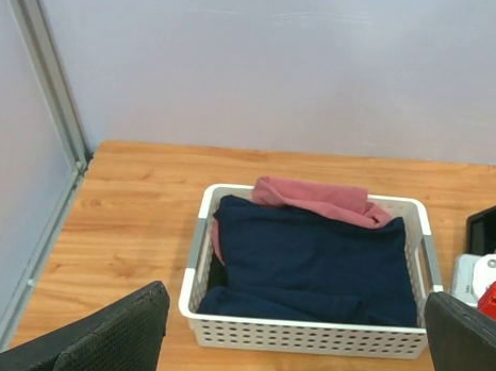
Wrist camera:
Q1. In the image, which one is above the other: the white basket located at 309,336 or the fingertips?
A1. the fingertips

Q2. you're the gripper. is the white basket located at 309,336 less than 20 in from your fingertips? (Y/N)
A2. Y

